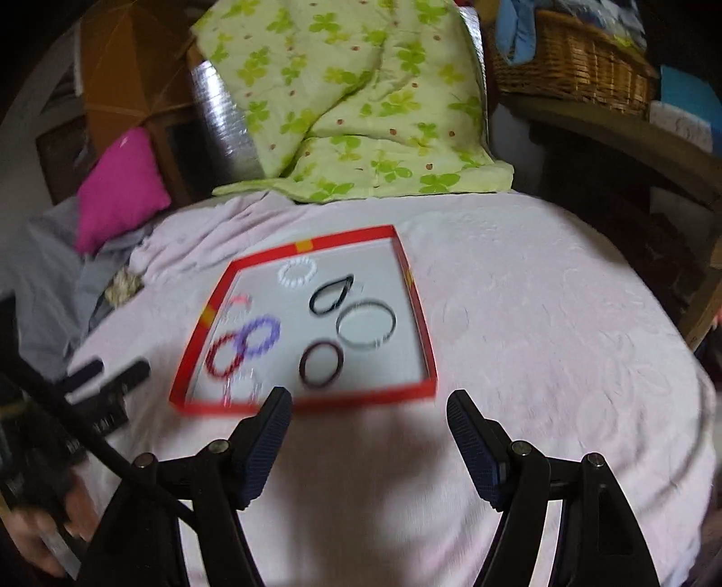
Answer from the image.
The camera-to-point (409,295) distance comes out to 30.9 cm.
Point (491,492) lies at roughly 6.6 cm from the camera.
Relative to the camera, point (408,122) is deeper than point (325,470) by 41.6 cm.
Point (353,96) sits 63.4 cm from the camera.
